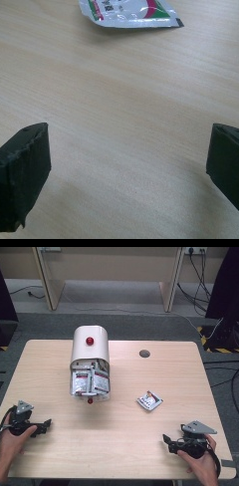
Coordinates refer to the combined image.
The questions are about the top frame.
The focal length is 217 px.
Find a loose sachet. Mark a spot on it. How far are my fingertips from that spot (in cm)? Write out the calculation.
Where the fingertips would meet: pixel (125, 131), depth ≈ 11.2 cm
Loose sachet: pixel (127, 11), depth ≈ 18.1 cm
Ahead = object depth - fingertip depth = 18.1 - 11.2 = 6.9 cm
Right of the fingertips ≈ 0.7 cm
Down from the fingertips ≈ -9.7 cm
Straight-line distance = √(ahead² + right² + down²) = √(6.9² + 0.7² + (-9.7)²) = 11.9 cm
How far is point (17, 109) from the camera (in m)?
0.144
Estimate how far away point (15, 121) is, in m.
0.139
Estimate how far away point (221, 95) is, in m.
0.138
